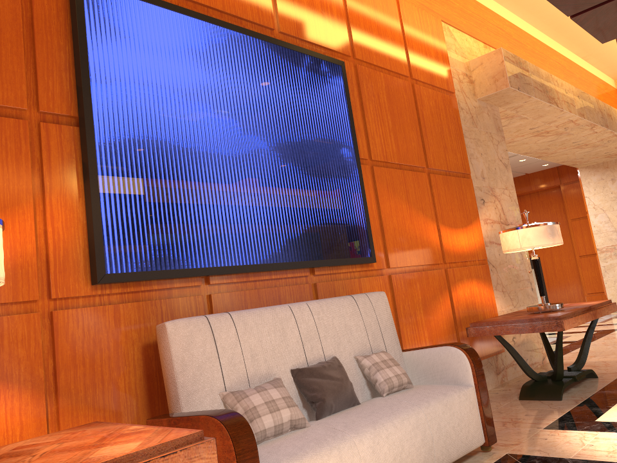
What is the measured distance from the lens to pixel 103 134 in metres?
2.54

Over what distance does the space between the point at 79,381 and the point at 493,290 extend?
152 inches

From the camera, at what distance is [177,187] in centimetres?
279

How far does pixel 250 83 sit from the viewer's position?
3.30 metres

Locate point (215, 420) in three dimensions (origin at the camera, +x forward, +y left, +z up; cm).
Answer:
(200, 32, -65)

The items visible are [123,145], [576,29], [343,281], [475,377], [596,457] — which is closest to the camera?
[123,145]

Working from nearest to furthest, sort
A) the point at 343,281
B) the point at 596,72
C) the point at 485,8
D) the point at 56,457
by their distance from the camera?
the point at 56,457, the point at 343,281, the point at 485,8, the point at 596,72

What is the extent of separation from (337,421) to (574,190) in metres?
11.4

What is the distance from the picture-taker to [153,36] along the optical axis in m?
2.85

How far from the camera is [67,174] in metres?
2.44

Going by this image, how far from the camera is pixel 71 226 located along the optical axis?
2.41 metres

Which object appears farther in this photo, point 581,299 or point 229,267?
point 581,299

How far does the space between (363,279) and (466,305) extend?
1.38 m

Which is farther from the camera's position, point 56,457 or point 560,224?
point 560,224

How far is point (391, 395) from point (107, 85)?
81.9 inches

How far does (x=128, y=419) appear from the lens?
96.6 inches

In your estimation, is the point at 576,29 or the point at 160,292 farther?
the point at 576,29

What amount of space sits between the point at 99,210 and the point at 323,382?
1.31 metres

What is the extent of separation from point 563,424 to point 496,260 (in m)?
2.14

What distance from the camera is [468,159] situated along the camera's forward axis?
533 centimetres

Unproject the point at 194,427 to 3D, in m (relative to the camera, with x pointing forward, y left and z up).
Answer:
(2.09, 0.41, -0.71)

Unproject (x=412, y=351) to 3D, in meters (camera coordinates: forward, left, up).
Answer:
(3.43, -0.62, -0.71)

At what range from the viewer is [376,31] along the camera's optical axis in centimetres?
456
